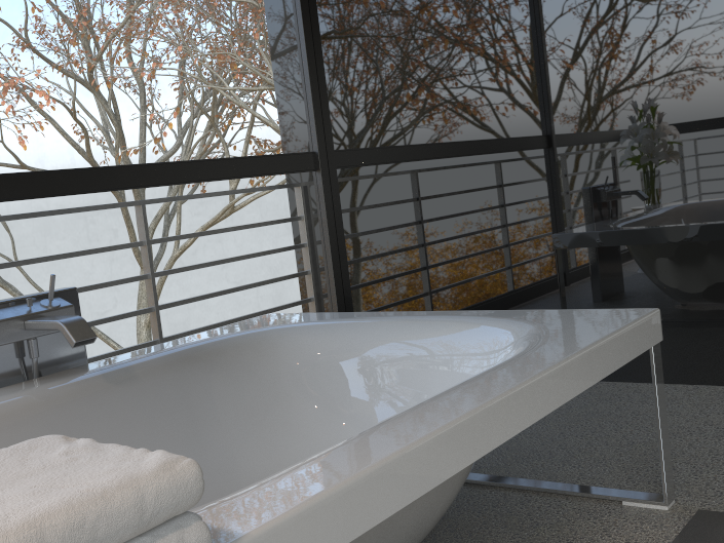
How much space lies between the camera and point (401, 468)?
1368 millimetres

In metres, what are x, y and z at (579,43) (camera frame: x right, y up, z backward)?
(0.84, 0.89, -3.56)

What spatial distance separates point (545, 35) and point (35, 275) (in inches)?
104

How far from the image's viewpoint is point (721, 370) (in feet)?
11.3

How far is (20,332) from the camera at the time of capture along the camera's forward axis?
7.59 ft

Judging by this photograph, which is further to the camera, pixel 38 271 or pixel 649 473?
pixel 38 271

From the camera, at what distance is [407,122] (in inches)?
160

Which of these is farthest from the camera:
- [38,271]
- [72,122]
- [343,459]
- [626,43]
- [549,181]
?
[72,122]

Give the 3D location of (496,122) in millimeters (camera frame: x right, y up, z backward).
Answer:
(559, 621, -3809)

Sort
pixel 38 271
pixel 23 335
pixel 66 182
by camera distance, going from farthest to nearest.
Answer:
pixel 38 271, pixel 66 182, pixel 23 335

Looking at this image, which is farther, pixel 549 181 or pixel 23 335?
pixel 549 181

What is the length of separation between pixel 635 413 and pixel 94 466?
2.55 meters

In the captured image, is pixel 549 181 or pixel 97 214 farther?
pixel 97 214

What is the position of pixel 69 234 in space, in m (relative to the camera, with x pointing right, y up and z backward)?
(-1.50, 0.19, -4.61)

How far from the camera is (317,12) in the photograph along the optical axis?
167 inches

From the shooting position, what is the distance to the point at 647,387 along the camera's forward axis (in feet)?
11.6

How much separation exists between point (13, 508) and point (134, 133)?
443cm

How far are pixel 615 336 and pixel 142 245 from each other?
5.01 meters

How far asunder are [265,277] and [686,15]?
3223 mm

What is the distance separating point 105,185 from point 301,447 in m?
1.31

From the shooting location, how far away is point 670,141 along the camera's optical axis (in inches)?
135

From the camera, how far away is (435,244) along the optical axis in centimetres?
407

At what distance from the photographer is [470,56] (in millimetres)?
3832
